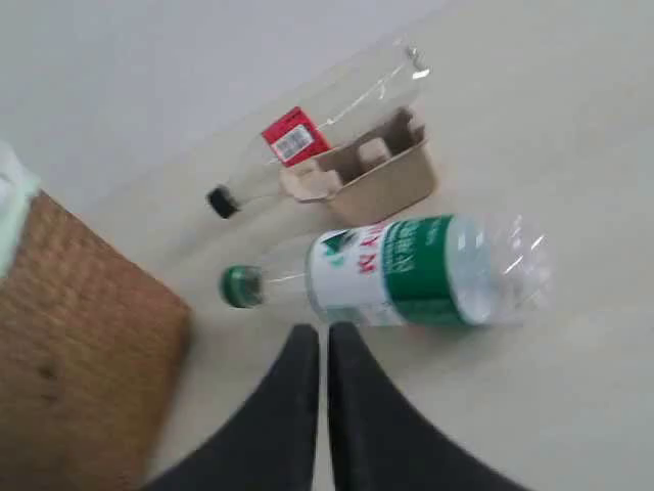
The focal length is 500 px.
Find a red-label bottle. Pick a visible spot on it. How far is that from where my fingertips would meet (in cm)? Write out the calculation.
Where the fingertips would meet: pixel (323, 358), depth ~ 12.0 cm
Red-label bottle: pixel (297, 143), depth ~ 46.3 cm
Ahead = object depth - fingertip depth = 46.3 - 12.0 = 34.3 cm
Right of the fingertips ~ -2.5 cm
Down from the fingertips ~ -10.6 cm
Total distance = sqrt(ahead**2 + right**2 + down**2) = sqrt(34.3**2 + (-2.5)**2 + (-10.6)**2) = 36.0 cm
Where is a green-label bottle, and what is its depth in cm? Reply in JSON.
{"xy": [409, 270], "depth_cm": 27.4}
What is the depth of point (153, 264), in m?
0.57
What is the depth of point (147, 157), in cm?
73.3
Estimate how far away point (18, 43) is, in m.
0.62
